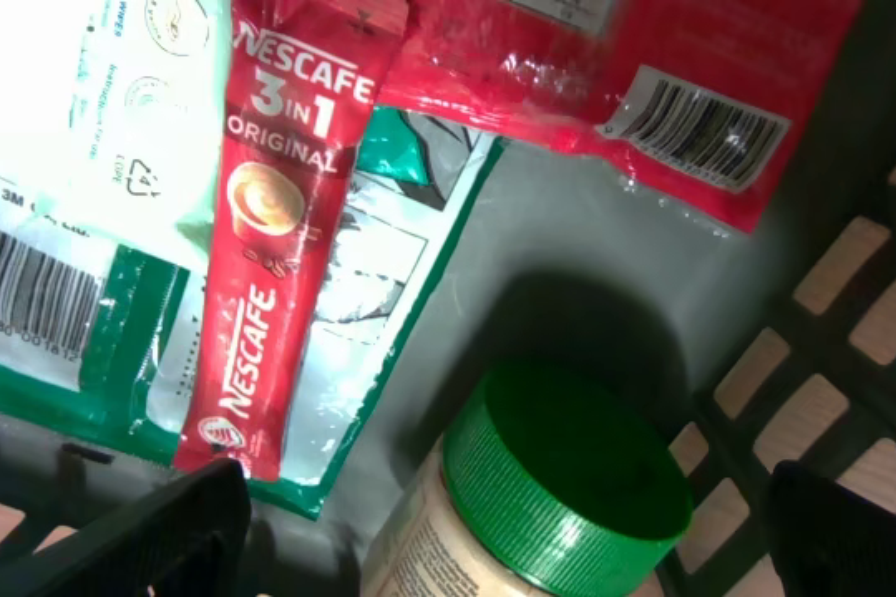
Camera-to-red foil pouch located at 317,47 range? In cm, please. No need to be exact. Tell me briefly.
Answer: Depth: 12 centimetres.
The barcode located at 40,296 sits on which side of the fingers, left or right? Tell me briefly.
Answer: Left.
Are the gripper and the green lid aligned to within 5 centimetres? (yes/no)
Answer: yes
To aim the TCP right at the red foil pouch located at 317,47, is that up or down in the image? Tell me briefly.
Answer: Up from the camera's view.
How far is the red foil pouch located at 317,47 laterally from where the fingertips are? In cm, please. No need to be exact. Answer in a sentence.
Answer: That's 4 centimetres to the left.
